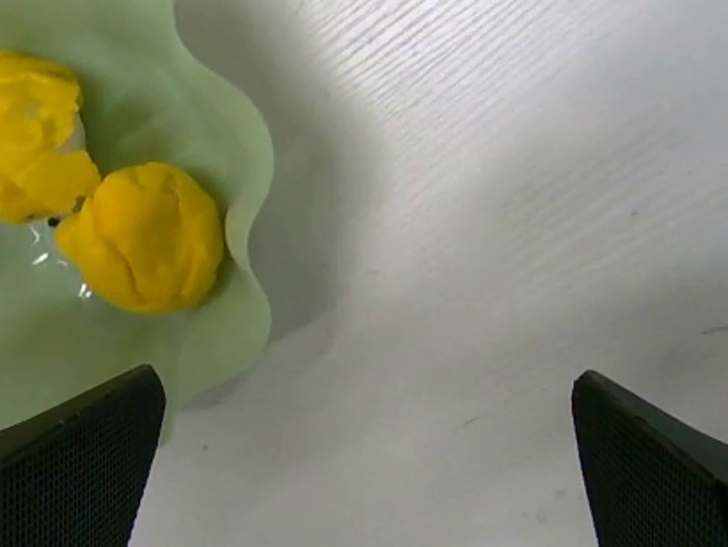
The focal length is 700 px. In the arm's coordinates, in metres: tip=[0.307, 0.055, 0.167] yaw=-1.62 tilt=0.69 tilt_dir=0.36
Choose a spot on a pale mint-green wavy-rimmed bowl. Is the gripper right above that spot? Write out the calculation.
Pale mint-green wavy-rimmed bowl: at (9, 329)
Going straight down, the gripper lands at: (496, 255)
Error right in the image ≈ -0.233 m
Error up in the image ≈ -0.046 m
Image right, in the arm's axes = (cos(yaw), sin(yaw)) = (cos(-1.62), sin(-1.62)) = (-0.049, -0.999)
Image up, in the arm's axes = (-sin(yaw), cos(yaw)) = (0.999, -0.049)
Move = error right × image right + error up × image up = -0.233 × (-0.049, -0.999) + (-0.046) × (0.999, -0.049) = (-0.035, 0.235) m
Target = tip + move = (0.307, 0.055) + (-0.035, 0.235) = (0.272, 0.290) m
Length of the move = √((-0.035)² + 0.235²) = 0.238 m
Lined up (within 0.02 m)? 0.238 ≥ 0.02, so no
